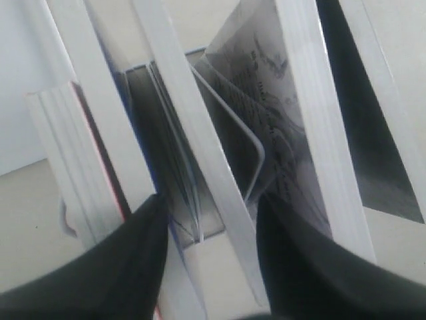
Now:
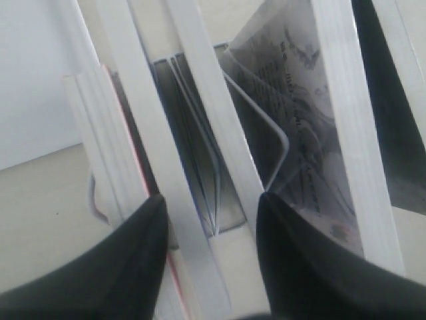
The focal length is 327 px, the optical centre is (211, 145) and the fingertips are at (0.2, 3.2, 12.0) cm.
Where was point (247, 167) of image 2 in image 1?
[223, 174]
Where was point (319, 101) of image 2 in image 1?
[289, 109]
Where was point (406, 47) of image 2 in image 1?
[376, 52]
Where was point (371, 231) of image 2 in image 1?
[346, 239]
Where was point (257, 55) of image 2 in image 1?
[231, 63]
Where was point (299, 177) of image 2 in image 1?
[275, 184]
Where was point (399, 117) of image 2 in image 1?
[371, 120]
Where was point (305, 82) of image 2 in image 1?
[276, 91]
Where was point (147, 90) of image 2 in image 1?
[111, 99]
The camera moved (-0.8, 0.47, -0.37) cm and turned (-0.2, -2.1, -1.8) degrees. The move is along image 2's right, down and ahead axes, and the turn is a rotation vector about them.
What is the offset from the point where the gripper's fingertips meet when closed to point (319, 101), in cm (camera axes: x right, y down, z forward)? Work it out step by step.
Same point in image 1: (289, 109)
Lens distortion: small
Without the rotation = (289, 109) rotated by (0.2, 2.1, 1.8) degrees = (303, 110)
Disparity in x = 303 - 319 = -16 px
Pixels from centre = 303 - 211 = 92 px
Depth = (focal length * move right - pixels from centre * move ahead) / disparity = (327 * (-0.8) - 92 * (-0.37)) / (-16) = (-261.6 - (-34.04)) / (-16) = -227.56 / (-16) = 14.2 cm
Right of the camera = (x - centre x) * depth / focal length = (319 - 211) * 14.2 / 327 = 4.7 cm
Down from the camera = (y - centre y) * depth / focal length = (101 - 145) * 14.2 / 327 = -1.9 cm
From the fingertips = (right, down, depth) - fingertips = (4.7, -1.9, 14.2) - (0.2, 3.2, 12.0) = (4.5, -5.1, 2.2) cm
Is that point where the fingertips would close? no
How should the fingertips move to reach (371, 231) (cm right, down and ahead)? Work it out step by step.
Same point in image 1: (346, 239)
Lens distortion: small
Without the rotation = (346, 239) rotated by (0.2, 2.1, 1.8) degrees = (357, 244)
Disparity in x = 357 - 371 = -14 px
Pixels from centre = 357 - 211 = 146 px
Depth = (focal length * move right - pixels from centre * move ahead) / disparity = (327 * (-0.8) - 146 * (-0.37)) / (-14) = (-261.6 - (-54.02)) / (-14) = -207.58 / (-14) = 14.8 cm
Right of the camera = (x - centre x) * depth / focal length = (371 - 211) * 14.8 / 327 = 7.2 cm
Down from the camera = (y - centre y) * depth / focal length = (231 - 145) * 14.8 / 327 = 3.9 cm
From the fingertips = (right, down, depth) - fingertips = (7.2, 3.9, 14.8) - (0.2, 3.2, 12.0) = (7.0, 0.7, 2.8) cm
Is that point where the fingertips would close? no
